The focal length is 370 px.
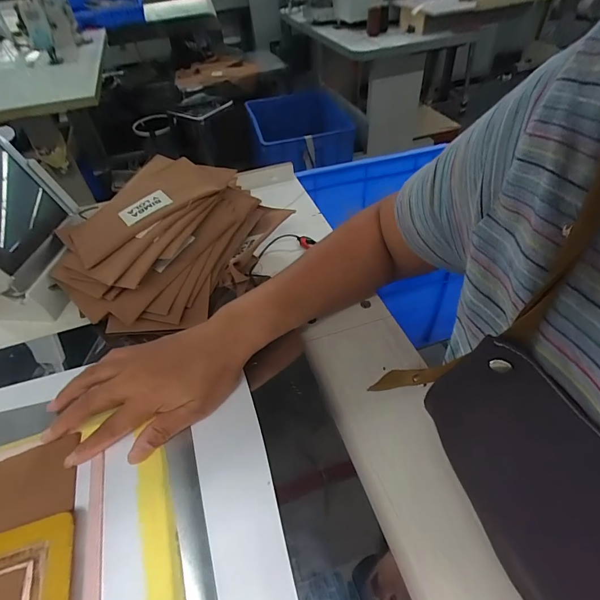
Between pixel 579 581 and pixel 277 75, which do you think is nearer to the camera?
pixel 579 581

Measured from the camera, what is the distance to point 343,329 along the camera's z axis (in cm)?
41.7

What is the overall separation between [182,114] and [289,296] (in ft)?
6.92

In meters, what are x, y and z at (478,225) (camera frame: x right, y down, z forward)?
(0.119, -0.050, 0.251)

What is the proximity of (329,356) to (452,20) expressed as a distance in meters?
2.04

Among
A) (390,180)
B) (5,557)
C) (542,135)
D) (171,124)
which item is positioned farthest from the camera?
(171,124)

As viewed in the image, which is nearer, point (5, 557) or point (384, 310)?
point (5, 557)

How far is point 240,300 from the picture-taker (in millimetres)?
357

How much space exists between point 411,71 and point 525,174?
6.549ft

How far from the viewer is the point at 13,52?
196.8 centimetres

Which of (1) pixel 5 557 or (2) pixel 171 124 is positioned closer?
(1) pixel 5 557

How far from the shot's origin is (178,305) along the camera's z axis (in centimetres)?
40.8

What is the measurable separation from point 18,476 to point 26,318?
218 millimetres

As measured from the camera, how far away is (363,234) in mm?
402

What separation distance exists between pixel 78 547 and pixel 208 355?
16.1 centimetres

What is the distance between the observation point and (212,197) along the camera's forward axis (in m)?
0.45

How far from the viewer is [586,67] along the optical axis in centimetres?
18.6

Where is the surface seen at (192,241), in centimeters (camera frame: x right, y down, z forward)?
(-12.5, -6.8, 43.4)

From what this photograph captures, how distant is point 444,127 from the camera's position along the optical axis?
238.9 centimetres

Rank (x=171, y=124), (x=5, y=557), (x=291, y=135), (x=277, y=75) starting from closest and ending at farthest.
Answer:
(x=5, y=557)
(x=291, y=135)
(x=171, y=124)
(x=277, y=75)

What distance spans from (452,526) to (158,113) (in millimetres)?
2509

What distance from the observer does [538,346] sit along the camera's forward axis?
0.20 metres

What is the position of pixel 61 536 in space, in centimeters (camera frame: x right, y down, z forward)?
(-16.6, 16.5, 26.1)
